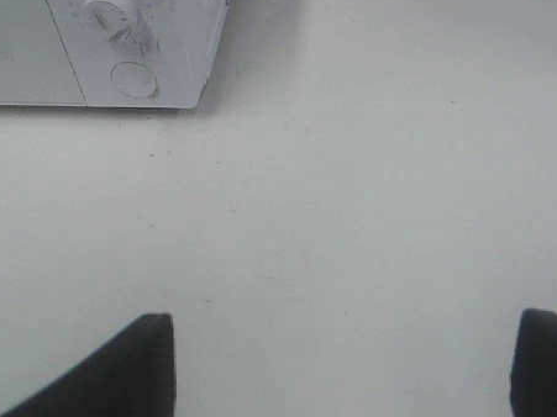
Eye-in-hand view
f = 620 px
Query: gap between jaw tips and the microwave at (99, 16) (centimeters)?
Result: 39.7 cm
